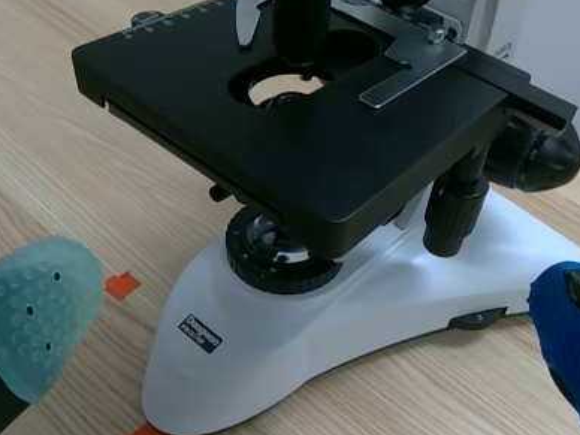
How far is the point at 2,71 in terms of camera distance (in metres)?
0.569

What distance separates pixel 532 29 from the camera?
1.267 m

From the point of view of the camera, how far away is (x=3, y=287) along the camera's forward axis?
9.7cm

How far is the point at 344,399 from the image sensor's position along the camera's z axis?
338 millimetres

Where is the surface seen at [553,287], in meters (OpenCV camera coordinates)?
(0.050, 0.013, 0.105)

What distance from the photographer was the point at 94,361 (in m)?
0.352

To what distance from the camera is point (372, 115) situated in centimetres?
22.3

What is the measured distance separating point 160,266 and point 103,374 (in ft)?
0.284

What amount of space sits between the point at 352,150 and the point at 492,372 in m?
0.217

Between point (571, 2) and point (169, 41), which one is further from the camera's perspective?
point (571, 2)

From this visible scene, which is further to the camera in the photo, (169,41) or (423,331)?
(423,331)

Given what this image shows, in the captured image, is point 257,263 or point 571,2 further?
point 571,2

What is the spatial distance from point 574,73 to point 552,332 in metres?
1.350

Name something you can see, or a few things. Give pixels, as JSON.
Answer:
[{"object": "microscope", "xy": [337, 259]}]

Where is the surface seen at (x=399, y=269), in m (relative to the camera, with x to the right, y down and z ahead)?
(0.063, 0.030, 0.328)

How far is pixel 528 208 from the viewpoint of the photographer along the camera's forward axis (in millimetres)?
476

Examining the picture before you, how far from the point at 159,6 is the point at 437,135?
53.9cm

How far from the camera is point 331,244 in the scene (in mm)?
190
